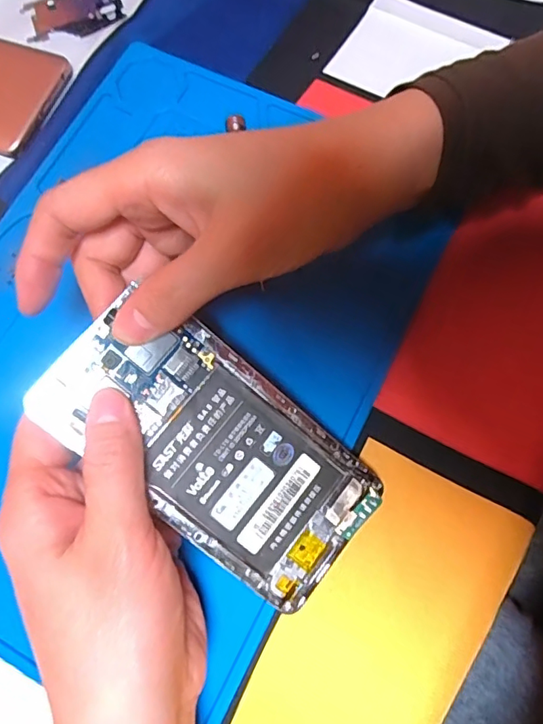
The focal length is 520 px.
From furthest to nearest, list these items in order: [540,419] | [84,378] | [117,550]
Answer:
[540,419], [84,378], [117,550]

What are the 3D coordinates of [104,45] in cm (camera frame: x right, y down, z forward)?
(-10.6, -20.2, 32.3)

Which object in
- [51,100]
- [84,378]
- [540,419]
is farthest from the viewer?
[51,100]

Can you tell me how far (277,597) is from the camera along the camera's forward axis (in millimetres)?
220

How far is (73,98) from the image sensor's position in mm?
312

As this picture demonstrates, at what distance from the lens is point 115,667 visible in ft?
0.53

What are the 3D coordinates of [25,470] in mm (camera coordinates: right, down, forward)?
(-89, 39, 186)

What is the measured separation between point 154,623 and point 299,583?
2.95 inches

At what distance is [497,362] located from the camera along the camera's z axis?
26.7cm

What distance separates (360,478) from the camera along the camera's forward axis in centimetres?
23.0

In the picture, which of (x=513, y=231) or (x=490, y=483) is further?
(x=513, y=231)

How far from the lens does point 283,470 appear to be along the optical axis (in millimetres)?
223

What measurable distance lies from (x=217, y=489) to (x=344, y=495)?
0.187ft

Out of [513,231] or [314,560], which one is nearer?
[314,560]

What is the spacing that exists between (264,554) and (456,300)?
0.16 metres

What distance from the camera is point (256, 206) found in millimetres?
175

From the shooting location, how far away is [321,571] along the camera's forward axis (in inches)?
8.90

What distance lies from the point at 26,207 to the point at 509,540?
1.003ft

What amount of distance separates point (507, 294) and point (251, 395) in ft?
0.50

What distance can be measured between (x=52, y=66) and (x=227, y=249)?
22.9cm

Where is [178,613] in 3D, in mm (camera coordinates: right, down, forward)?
(-32, 86, 178)

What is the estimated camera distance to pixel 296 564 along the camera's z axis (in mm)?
222

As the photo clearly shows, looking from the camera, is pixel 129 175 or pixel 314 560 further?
pixel 314 560
